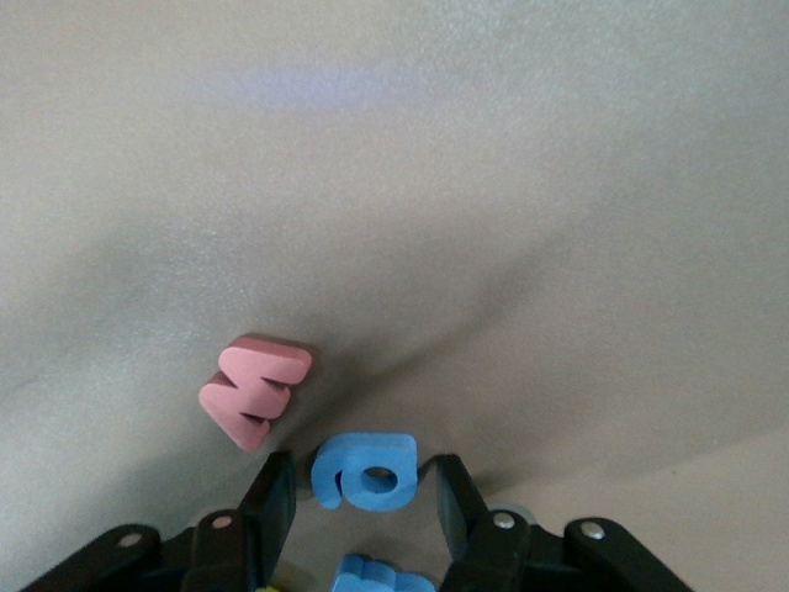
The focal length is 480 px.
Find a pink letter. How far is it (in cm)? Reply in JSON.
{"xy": [253, 390], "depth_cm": 14.0}
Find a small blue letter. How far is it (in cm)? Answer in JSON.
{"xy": [366, 469], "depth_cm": 14.8}
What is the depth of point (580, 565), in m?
0.097
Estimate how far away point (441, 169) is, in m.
0.126
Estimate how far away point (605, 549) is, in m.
0.099
